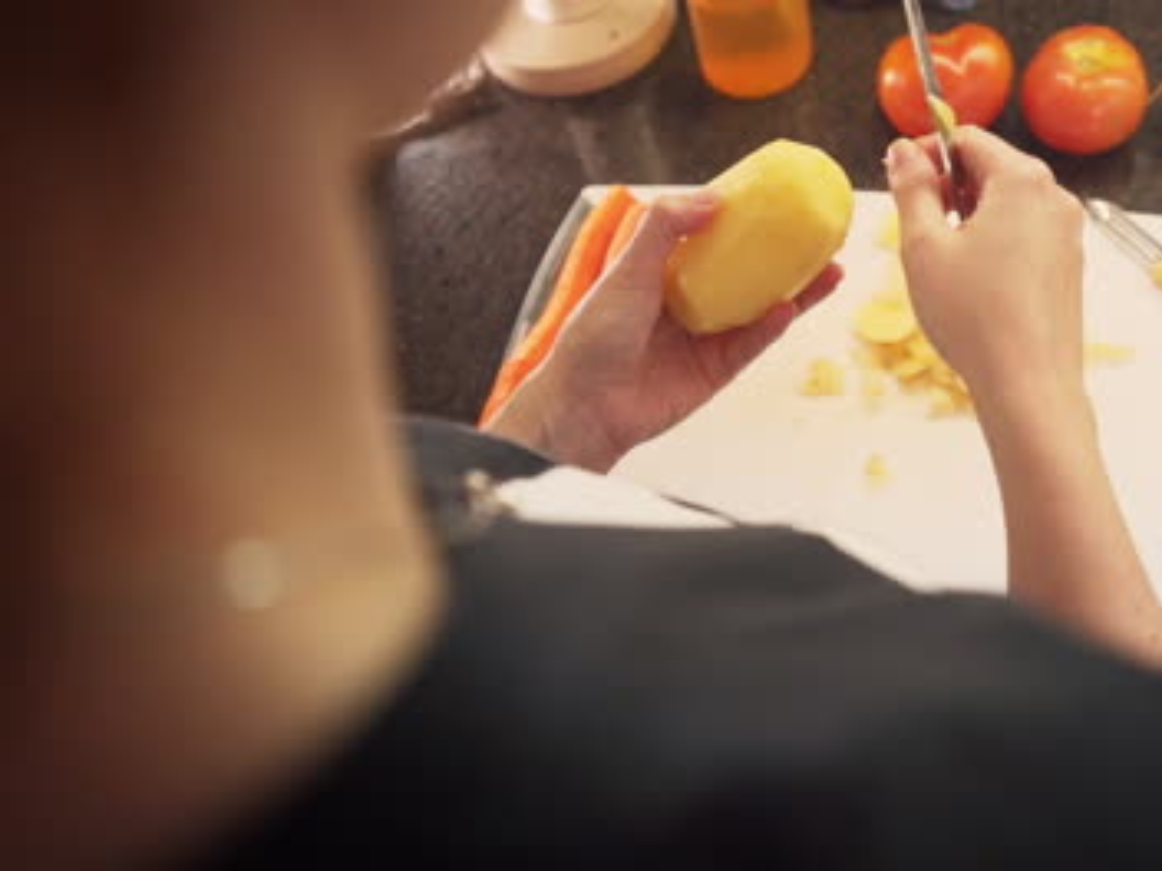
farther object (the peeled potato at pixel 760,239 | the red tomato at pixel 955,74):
the red tomato
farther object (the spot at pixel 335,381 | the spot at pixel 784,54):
the spot at pixel 784,54
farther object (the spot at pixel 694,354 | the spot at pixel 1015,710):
the spot at pixel 694,354
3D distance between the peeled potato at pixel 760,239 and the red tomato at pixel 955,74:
8.3 inches
